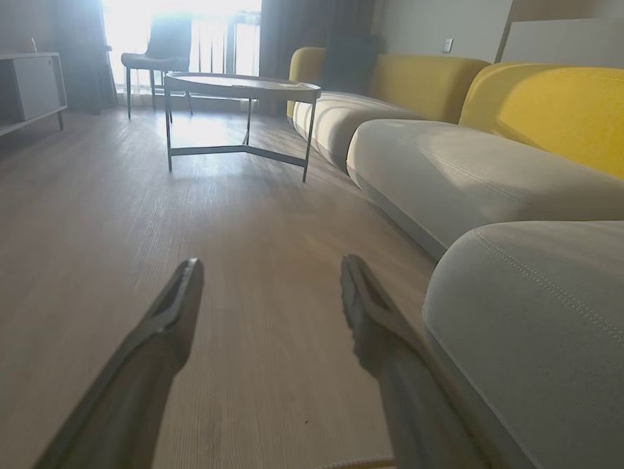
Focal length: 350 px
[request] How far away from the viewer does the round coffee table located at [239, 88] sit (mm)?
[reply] 1430 mm.
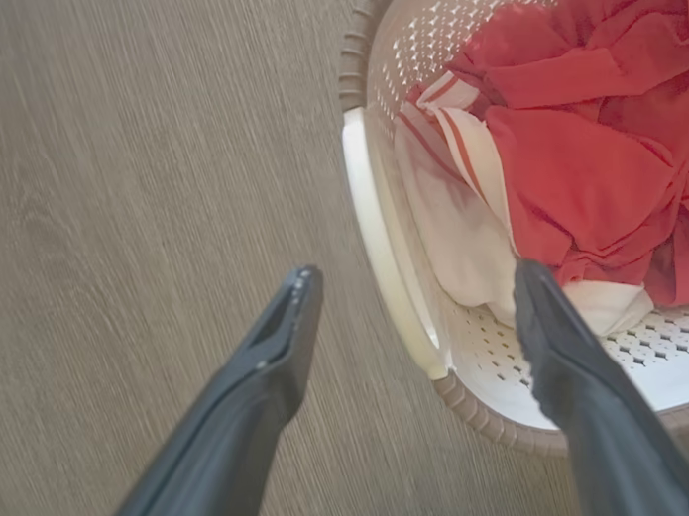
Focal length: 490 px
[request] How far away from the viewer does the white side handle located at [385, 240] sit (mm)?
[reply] 193 mm.
